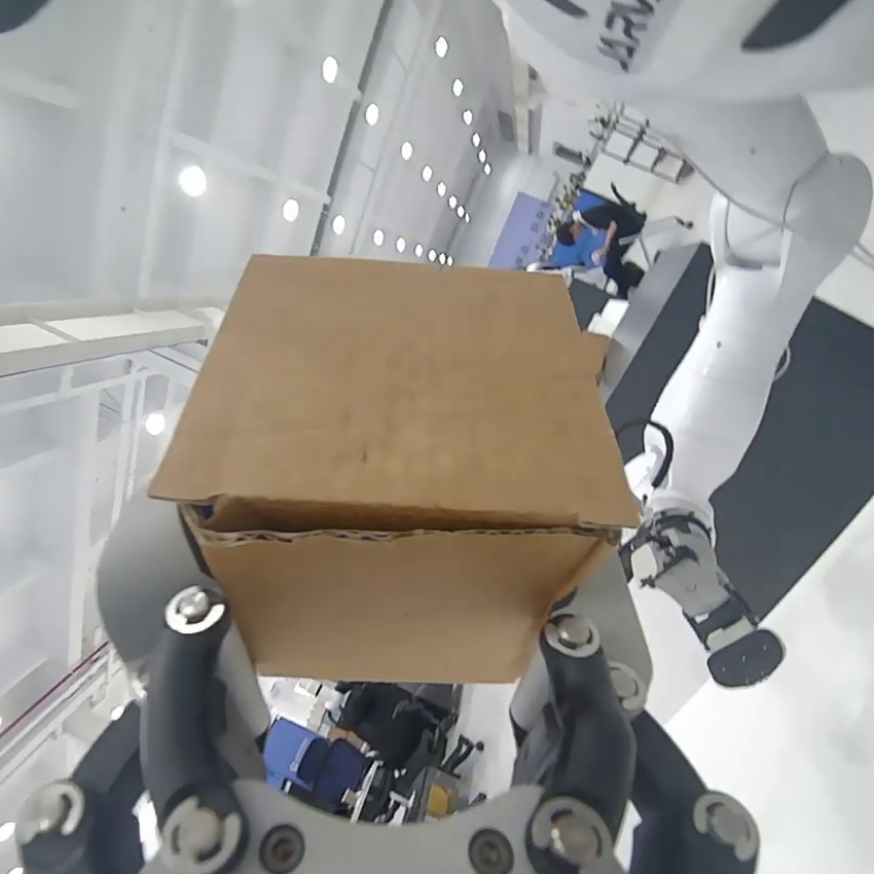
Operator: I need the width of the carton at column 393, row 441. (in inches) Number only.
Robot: 3.1
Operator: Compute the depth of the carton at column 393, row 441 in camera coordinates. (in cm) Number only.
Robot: 8.6
